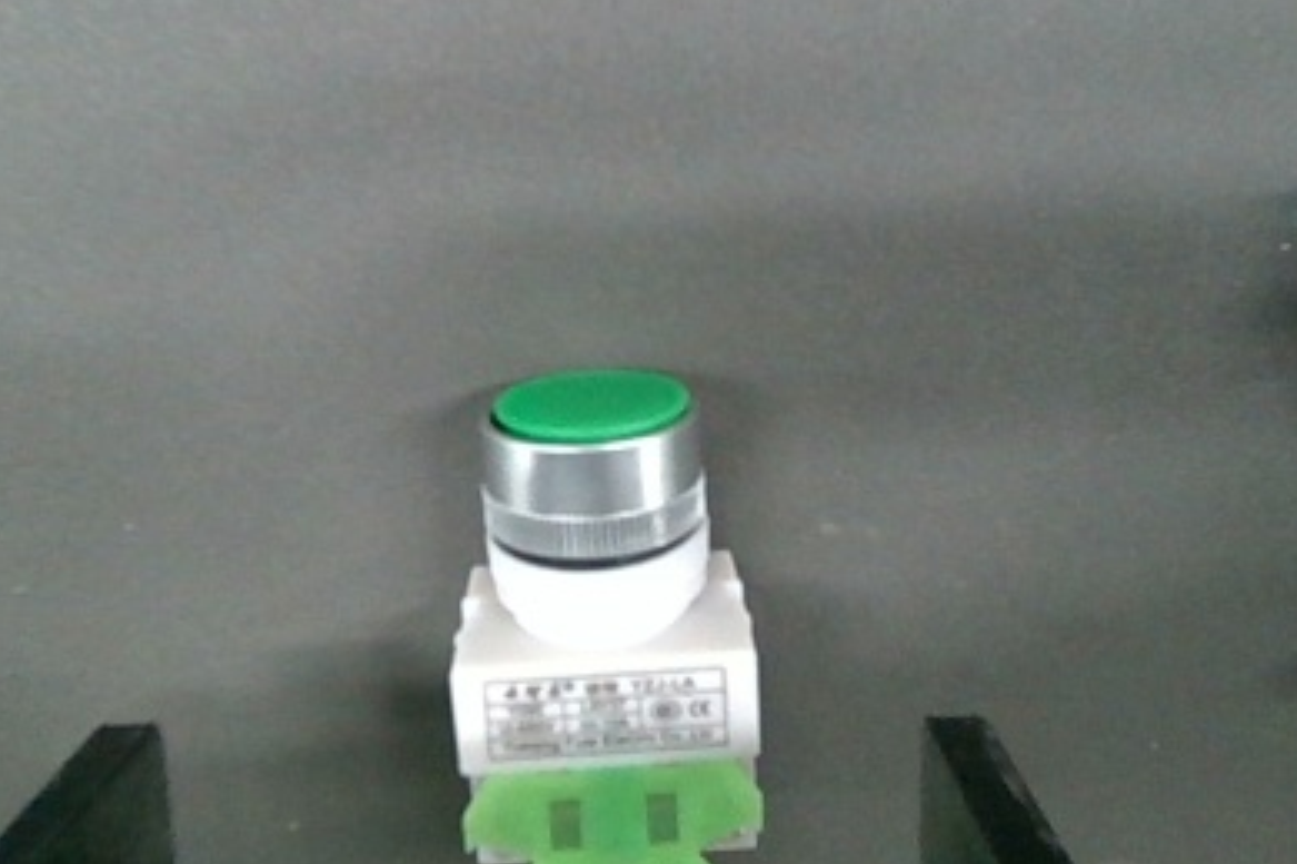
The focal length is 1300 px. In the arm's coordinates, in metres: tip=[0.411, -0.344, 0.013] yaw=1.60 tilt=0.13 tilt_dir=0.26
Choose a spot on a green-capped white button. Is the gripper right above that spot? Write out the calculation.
Green-capped white button: at (595, 642)
Going straight down, the gripper lands at: (549, 806)
Error right in the picture ≈ 0.007 m
Error up in the picture ≈ 0.025 m
Picture right, in the arm's axes = (cos(yaw), sin(yaw)) = (cos(1.60), sin(1.60)) = (-0.029, 1.000)
Picture up, in the arm's axes = (-sin(yaw), cos(yaw)) = (-1.000, -0.029)
Move = error right × picture right + error up × picture up = 0.007 × (-0.029, 1.000) + 0.025 × (-1.000, -0.029) = (-0.025, 0.006) m
Goal = tip + move = (0.411, -0.344) + (-0.025, 0.006) = (0.386, -0.338) m
Distance to move = √((-0.025)² + 0.006²) = 0.026 m
Lined up (within 0.02 m)? 0.026 ≥ 0.02, so no
